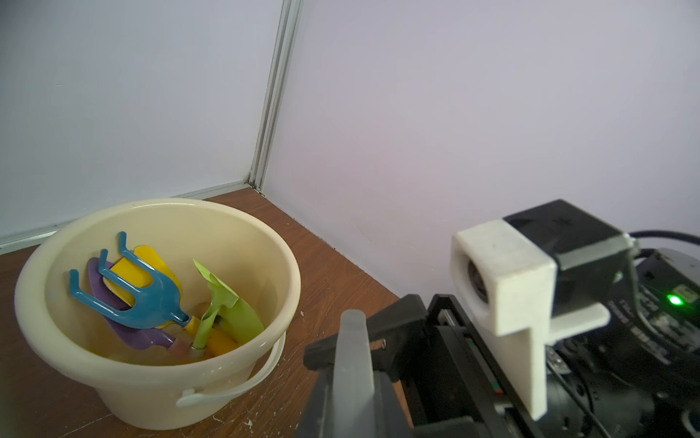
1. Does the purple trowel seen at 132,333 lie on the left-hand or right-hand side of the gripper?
It's left for the purple trowel seen at 132,333.
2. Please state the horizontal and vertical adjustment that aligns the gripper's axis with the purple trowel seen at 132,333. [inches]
It's 8.9 inches to the left and 4.4 inches down in the gripper's frame.
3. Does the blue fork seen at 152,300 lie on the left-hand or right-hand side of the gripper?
It's left for the blue fork seen at 152,300.
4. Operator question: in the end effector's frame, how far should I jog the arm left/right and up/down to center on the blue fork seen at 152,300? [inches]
To center the blue fork seen at 152,300 on the tool axis, the gripper moves 8.5 inches to the left and 3.6 inches down.
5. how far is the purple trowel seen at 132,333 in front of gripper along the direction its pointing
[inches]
Approx. 4.8 inches.
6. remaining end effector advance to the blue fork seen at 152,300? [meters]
Roughly 0.147 meters ahead of the tips.
